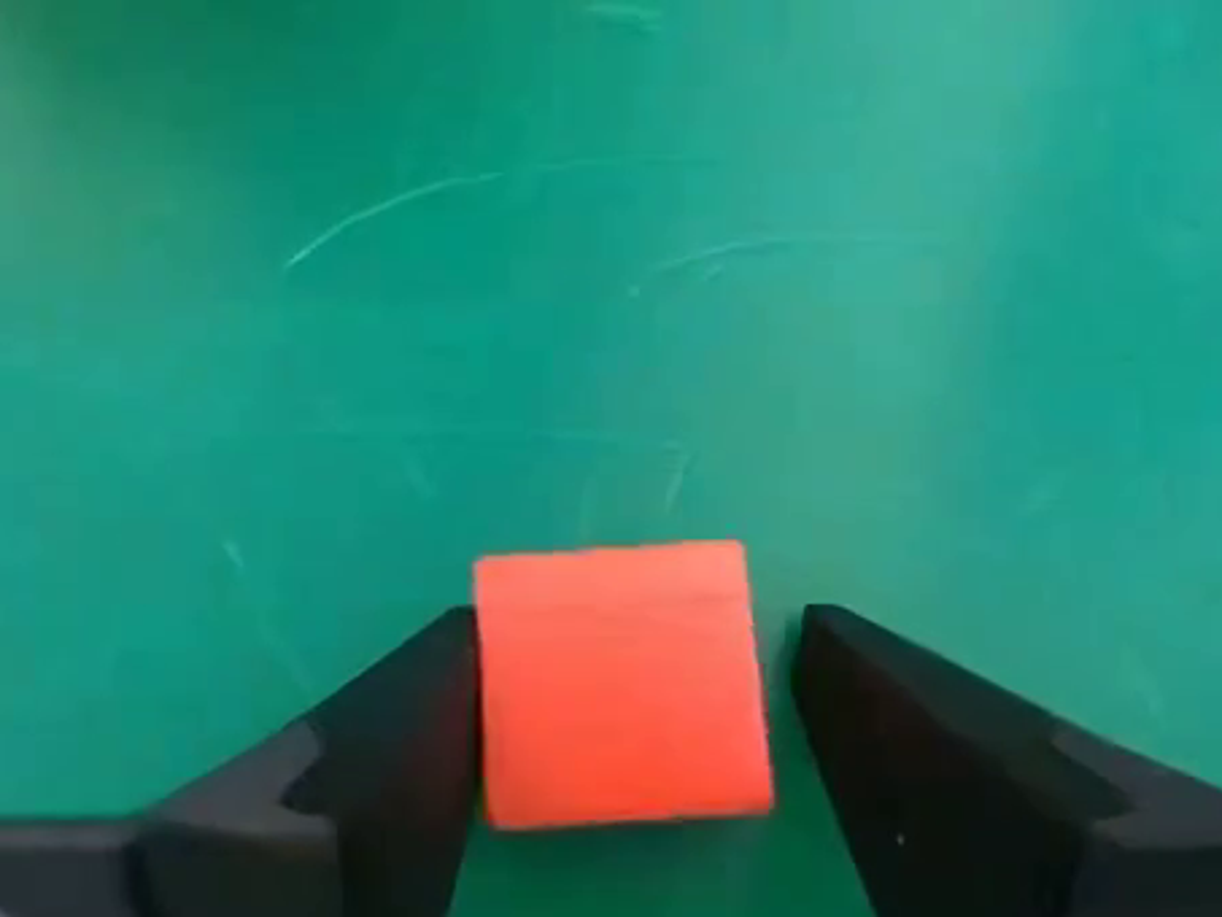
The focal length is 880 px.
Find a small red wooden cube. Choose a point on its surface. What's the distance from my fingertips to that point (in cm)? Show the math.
Where the fingertips would meet: at (642, 640), depth ≈ 10.9 cm
Small red wooden cube: at (619, 683), depth ≈ 9.1 cm
Ahead = object depth − fingertip depth = 9.1 − 10.9 = -1.8 cm
Right of the fingertips ≈ -0.4 cm
Down from the fingertips ≈ 0.2 cm
Total distance = √(ahead² + right² + down²) = √((-1.8)² + (-0.4)² + 0.2²) = 1.9 cm
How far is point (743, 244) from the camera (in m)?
0.126
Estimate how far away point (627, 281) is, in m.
0.125
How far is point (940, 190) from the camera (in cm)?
12.6
